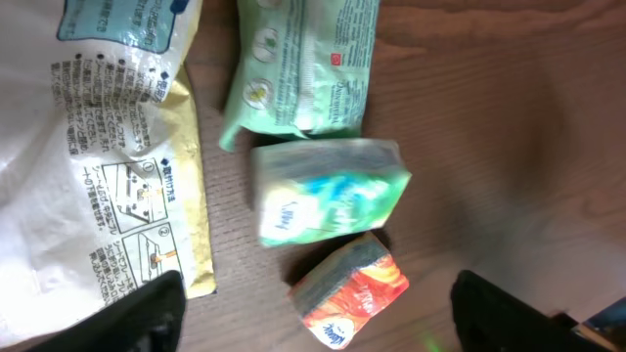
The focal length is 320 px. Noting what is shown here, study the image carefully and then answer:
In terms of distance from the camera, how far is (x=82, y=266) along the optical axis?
0.12 m

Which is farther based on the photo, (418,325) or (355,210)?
(418,325)

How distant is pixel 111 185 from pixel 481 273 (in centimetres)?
32.2

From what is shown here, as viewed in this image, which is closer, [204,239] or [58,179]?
[58,179]

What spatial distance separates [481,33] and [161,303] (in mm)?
221

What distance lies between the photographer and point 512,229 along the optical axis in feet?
0.99

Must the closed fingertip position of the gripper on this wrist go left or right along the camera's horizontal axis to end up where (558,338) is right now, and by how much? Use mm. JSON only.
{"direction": "right", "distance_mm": 45}

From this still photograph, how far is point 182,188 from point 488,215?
25.4 centimetres

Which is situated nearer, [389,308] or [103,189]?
[103,189]

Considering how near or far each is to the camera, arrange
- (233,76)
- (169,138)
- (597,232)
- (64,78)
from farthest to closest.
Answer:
(597,232), (233,76), (169,138), (64,78)

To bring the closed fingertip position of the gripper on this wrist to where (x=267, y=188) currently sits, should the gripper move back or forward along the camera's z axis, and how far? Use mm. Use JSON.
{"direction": "forward", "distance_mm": 43}

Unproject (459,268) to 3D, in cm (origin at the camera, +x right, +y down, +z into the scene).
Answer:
(13.3, 8.5, 29.2)

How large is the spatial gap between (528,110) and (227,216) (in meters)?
0.24

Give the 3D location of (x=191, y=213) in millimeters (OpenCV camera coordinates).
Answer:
(-56, 17, 143)

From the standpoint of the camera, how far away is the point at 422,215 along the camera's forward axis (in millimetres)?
241

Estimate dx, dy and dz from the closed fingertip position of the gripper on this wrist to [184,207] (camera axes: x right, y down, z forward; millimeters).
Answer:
(-57, -20, 44)

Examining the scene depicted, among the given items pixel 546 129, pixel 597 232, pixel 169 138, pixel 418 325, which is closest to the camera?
pixel 169 138

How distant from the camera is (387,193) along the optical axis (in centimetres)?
16.1

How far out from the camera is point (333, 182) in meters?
0.14

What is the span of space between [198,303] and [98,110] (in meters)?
0.13

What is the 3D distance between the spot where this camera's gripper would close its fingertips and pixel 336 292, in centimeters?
10.7

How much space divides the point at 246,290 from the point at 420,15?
193mm

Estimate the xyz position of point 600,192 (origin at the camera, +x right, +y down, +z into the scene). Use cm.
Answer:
(31.6, 1.7, 34.8)

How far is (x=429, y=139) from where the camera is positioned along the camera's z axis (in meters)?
0.21

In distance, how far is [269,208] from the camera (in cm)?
14.6

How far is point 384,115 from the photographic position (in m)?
0.19

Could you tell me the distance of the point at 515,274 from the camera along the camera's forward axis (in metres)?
0.34
